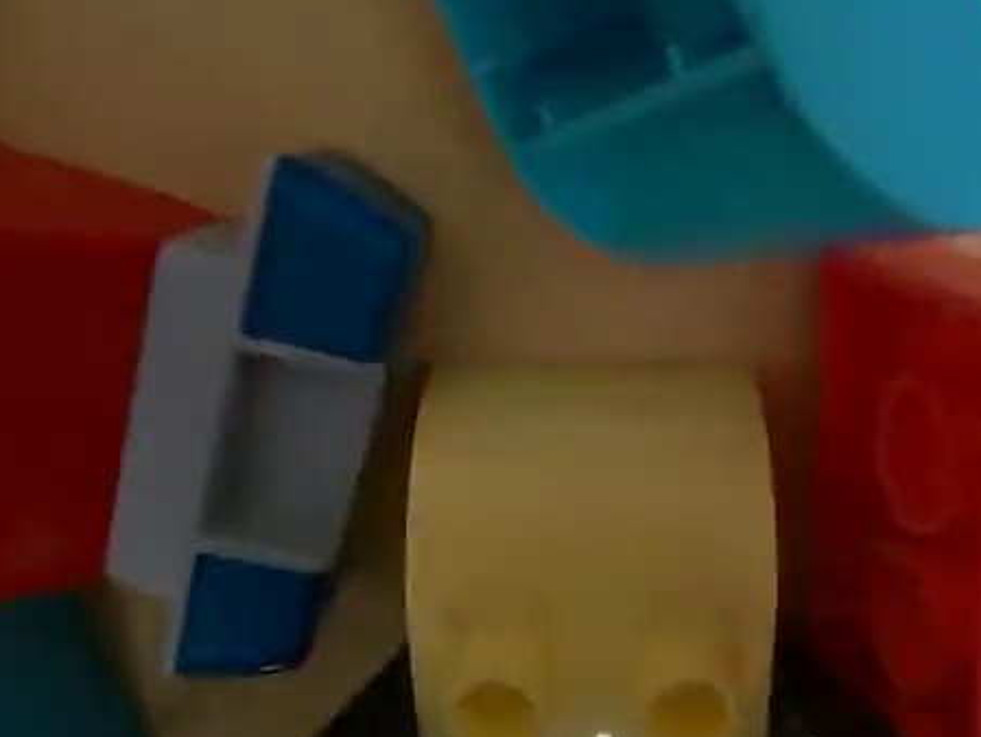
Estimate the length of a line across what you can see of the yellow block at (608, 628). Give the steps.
Actual span ≈ 3.3 cm
Edge pixels: (407, 628), (774, 628)
Span in pixels = 774 - 407 = 367 px
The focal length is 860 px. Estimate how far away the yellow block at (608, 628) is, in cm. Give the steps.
Depth = focal length · actual span / span in pixels = 860 · 3.3 / 367 = 7.7 cm
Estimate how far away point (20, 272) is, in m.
0.064
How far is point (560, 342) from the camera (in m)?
0.088
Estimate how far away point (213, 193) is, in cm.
8.4
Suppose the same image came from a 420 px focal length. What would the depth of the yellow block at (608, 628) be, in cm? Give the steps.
Depth = focal length · actual span / span in pixels = 420 · 3.3 / 367 = 3.8 cm
